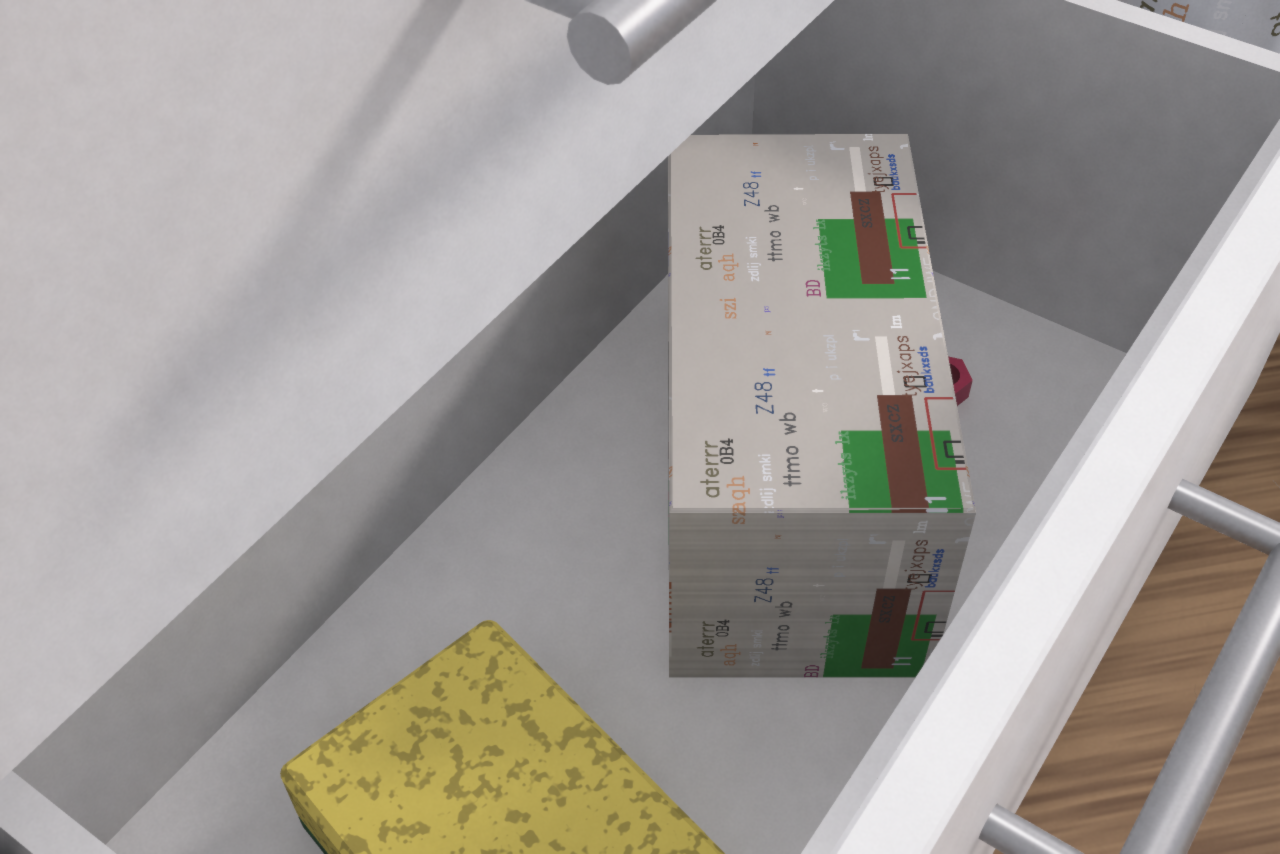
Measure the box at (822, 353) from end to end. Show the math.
Physical span ≈ 15.9 cm
Edge pixels: (822, 134), (822, 677)
Apparent span = 677 - 134 = 543 px
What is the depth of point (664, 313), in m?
0.48
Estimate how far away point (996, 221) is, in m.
0.47
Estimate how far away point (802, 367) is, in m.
0.36
